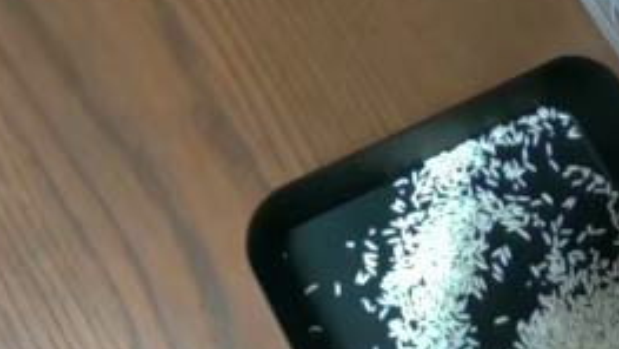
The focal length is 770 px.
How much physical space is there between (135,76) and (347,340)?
16.1 centimetres

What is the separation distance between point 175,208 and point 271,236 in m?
0.046

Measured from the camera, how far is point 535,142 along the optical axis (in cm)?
36.9

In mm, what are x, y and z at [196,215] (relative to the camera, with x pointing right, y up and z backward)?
(-50, -19, -362)

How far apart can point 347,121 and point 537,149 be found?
0.095 metres

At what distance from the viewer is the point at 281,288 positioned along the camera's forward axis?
1.149 ft

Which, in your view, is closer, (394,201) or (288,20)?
(394,201)

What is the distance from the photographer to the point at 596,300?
347 mm

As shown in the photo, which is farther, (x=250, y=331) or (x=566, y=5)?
(x=566, y=5)

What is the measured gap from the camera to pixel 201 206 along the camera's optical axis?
363 mm

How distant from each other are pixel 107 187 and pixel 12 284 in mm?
56

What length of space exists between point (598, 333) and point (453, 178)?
0.100 metres

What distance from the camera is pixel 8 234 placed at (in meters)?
0.360

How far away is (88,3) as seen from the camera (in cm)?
39.3

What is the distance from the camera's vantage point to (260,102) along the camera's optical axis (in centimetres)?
37.8

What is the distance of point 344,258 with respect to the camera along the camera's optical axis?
35.3cm

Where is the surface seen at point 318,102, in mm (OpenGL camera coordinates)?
(6, 35, -378)

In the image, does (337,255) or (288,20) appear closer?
(337,255)

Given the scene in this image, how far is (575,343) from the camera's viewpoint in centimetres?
34.2

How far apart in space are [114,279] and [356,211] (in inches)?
4.37

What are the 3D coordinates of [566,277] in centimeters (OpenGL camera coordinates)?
(12.2, -4.9, -35.1)
